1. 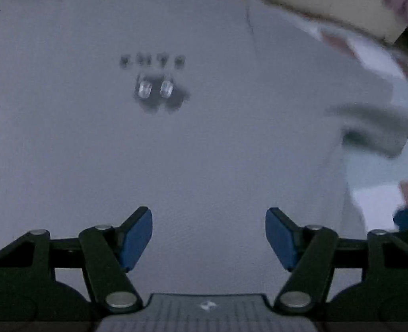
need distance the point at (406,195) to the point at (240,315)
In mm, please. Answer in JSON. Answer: {"answer_mm": 321}
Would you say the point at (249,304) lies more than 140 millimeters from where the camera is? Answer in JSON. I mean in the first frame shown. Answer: {"answer": false}
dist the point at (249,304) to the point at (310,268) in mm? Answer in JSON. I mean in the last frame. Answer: {"answer_mm": 25}
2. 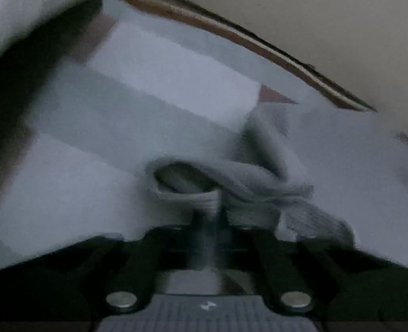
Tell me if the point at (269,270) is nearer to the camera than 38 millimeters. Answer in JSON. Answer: {"answer": false}
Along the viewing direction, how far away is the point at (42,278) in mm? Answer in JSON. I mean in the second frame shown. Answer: {"answer_mm": 63}
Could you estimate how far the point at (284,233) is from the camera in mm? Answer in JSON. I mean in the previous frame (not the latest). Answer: {"answer_mm": 115}
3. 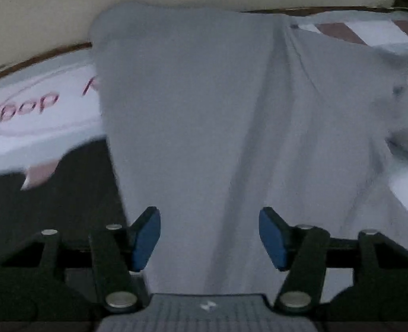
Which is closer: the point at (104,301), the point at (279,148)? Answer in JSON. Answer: {"answer": "point at (104,301)"}
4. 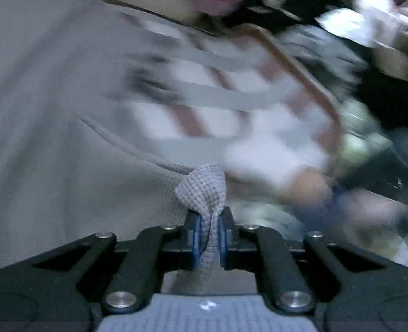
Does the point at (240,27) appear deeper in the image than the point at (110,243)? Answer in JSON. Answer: {"answer": true}
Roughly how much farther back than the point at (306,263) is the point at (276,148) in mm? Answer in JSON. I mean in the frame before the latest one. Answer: {"answer_mm": 194}
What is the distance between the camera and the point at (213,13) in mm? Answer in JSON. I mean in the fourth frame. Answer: {"answer_mm": 677}
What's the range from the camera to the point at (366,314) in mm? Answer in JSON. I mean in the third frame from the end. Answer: {"answer_mm": 49}
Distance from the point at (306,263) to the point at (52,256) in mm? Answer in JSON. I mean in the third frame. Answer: {"answer_mm": 77}
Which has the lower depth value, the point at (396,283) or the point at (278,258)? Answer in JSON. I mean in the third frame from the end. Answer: {"answer": "point at (396,283)"}
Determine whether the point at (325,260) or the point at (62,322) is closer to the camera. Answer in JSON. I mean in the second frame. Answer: {"answer": "point at (62,322)"}
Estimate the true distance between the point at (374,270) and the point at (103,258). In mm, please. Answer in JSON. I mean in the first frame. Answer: {"answer_mm": 79}
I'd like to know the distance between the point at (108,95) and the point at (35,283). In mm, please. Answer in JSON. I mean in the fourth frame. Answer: {"answer_mm": 358}
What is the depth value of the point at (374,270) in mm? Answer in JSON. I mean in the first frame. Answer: {"answer_mm": 70}
